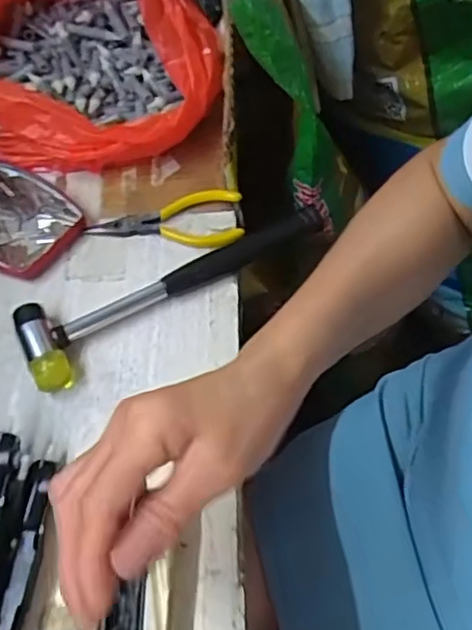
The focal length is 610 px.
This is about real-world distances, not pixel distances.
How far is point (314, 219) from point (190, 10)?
0.785 ft

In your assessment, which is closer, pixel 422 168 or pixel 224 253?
pixel 422 168

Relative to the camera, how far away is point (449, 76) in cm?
56.3

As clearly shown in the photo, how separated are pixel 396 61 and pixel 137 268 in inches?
12.67

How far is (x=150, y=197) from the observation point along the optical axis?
50.2 cm

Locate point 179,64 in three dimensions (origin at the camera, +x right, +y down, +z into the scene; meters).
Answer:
(-0.050, -0.223, 0.519)

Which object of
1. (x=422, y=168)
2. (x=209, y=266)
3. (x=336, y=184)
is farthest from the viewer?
(x=336, y=184)

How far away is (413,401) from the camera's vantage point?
1.631 ft

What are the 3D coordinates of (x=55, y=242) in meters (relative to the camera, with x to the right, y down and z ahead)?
(-0.139, -0.058, 0.475)

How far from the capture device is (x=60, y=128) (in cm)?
47.1

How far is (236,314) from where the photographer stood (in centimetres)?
43.9

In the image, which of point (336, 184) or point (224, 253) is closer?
point (224, 253)

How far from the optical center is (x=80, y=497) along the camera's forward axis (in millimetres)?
253

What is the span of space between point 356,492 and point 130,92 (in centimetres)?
38.5

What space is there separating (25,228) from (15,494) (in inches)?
8.49

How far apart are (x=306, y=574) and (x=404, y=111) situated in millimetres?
440

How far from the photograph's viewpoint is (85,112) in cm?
54.3

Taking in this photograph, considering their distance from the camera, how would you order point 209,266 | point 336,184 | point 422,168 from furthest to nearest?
point 336,184 > point 209,266 > point 422,168

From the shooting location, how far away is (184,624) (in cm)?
33.8

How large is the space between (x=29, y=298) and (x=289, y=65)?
0.26m

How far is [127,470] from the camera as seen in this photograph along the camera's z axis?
24.9 centimetres

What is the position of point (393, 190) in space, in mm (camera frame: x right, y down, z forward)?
(103, -82, 384)

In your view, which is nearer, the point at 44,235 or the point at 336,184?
the point at 44,235
